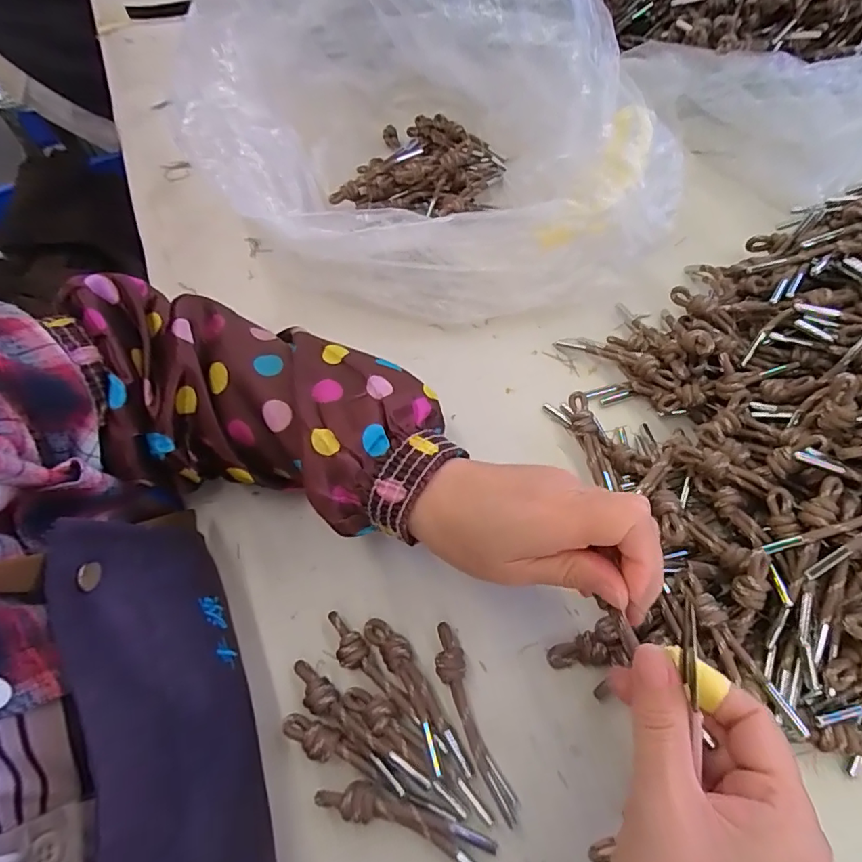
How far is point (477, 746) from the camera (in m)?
0.253
